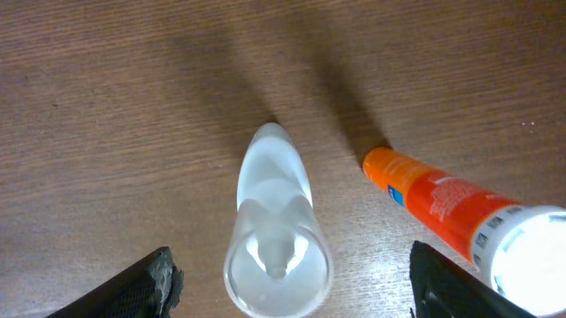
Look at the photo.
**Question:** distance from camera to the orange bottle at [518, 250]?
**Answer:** I'd say 8.2 cm.

